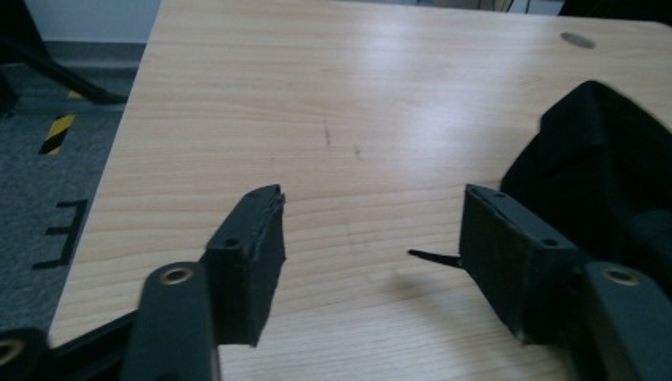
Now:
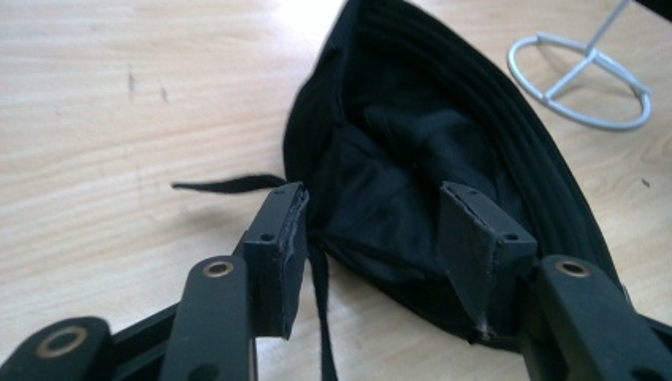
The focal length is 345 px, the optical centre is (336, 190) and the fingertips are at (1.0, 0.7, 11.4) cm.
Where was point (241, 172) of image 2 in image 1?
[440, 240]
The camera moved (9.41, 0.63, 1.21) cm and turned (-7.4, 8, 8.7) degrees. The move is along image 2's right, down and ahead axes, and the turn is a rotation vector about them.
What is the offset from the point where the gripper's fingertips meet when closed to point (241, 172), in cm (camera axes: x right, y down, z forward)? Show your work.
In image 1: (440, 240)
Lens distortion: small
With the camera's turn undone = (440, 240) rotated by (7.4, -8, -8.7) degrees = (392, 182)
Parallax in x = 392 − 241 = 151 px
Pixels from centre = 392 − 336 = 56 px
Depth = (focal length × move right − pixels from centre × move ahead) ÷ parallax = (345 × 9.41 − 56 × 1.21) ÷ 151 = (3246.45 − 67.76) ÷ 151 = 3178.69 ÷ 151 = 21.1 cm
Right of the camera = (x − centre x) × depth ÷ focal length = (241 − 336) × 21.1 ÷ 345 = -5.8 cm
Down from the camera = (y − centre y) × depth ÷ focal length = (172 − 190) × 21.1 ÷ 345 = -1.1 cm
From the fingertips = (right, down, depth) − fingertips = (-5.8, -1.1, 21.1) − (1.0, 0.7, 11.4) = (-6.8, -1.8, 9.7) cm
Would the fingertips close on that exact spot? no
